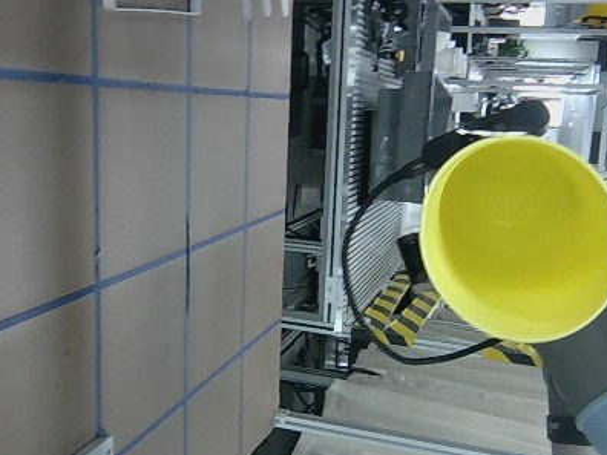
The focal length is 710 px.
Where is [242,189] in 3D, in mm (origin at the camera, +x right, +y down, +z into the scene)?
(-98, -62, 1143)

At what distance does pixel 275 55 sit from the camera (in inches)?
47.45

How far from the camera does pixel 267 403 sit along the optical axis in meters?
1.382

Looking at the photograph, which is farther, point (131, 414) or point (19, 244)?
point (131, 414)

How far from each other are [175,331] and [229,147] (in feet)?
0.947

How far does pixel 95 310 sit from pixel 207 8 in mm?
435

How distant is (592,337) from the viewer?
49.1cm

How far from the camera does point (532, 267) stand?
1.345ft

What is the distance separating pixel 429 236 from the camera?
40.2cm

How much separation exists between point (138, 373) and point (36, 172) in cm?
33.7

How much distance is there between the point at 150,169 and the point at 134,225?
7.5 cm

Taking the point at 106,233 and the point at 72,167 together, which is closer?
the point at 72,167

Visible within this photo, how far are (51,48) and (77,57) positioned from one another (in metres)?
0.041

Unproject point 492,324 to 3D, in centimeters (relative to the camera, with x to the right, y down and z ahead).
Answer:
(10.4, 5.3, 39.2)

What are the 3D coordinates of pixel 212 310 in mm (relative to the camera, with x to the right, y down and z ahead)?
(-141, 128, 1091)

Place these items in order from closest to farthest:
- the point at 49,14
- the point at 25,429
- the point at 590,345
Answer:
1. the point at 590,345
2. the point at 49,14
3. the point at 25,429

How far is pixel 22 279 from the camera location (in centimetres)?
68.1

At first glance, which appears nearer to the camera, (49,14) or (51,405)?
(49,14)

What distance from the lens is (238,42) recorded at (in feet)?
3.482

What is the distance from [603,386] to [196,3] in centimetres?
67.2

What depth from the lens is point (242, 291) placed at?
1.202 m

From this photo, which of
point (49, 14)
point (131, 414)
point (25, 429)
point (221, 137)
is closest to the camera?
point (49, 14)

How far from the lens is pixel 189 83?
0.934 metres
